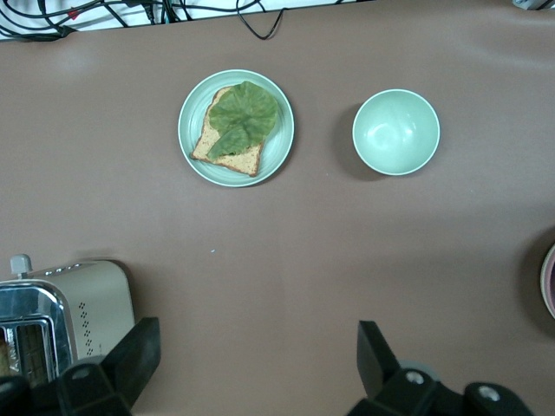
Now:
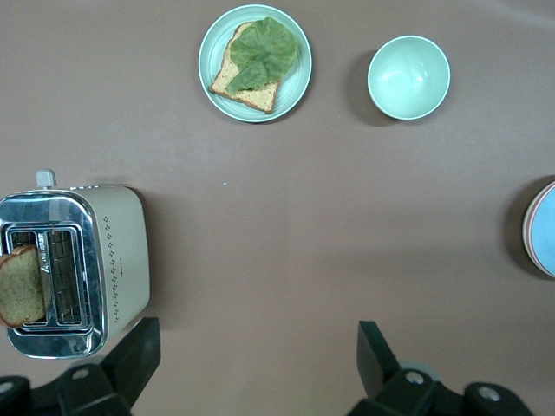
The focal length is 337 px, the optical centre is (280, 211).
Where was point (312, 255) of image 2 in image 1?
[310, 322]
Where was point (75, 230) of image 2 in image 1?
[46, 322]
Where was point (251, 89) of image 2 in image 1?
[232, 154]
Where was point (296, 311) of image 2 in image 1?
[297, 385]
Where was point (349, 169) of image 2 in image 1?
[343, 228]
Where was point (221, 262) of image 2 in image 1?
[213, 335]
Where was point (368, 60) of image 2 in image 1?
[352, 115]
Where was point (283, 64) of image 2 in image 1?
[264, 126]
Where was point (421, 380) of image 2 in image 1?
on the gripper
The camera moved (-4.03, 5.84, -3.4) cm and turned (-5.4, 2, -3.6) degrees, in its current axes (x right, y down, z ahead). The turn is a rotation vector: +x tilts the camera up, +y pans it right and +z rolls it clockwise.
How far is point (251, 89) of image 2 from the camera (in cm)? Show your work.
In image 1: (232, 154)
Lens distortion: small
Corrected for the turn = (232, 154) rotated by (5.4, -2, 3.6) degrees = (224, 117)
Shift in y = 117 - 89 = 28 px
Pixels from centre = 117 - 211 = -94 px
Depth = (focal length * move down - pixels from centre * move ahead) / shift = (337 * 5.84 - (-94) * (-3.4)) / 28 = (1968.08 - 319.6) / 28 = 1648.48 / 28 = 58.9 cm
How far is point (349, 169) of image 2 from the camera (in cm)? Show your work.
In image 1: (343, 228)
Lens distortion: small
Corrected for the turn = (343, 228) rotated by (5.4, -2, 3.6) degrees = (331, 200)
Shift in y = 200 - 169 = 31 px
Pixels from centre = 200 - 211 = -11 px
Depth = (focal length * move down - pixels from centre * move ahead) / shift = (337 * 5.84 - (-11) * (-3.4)) / 31 = (1968.08 - 37.4) / 31 = 1930.68 / 31 = 62.3 cm
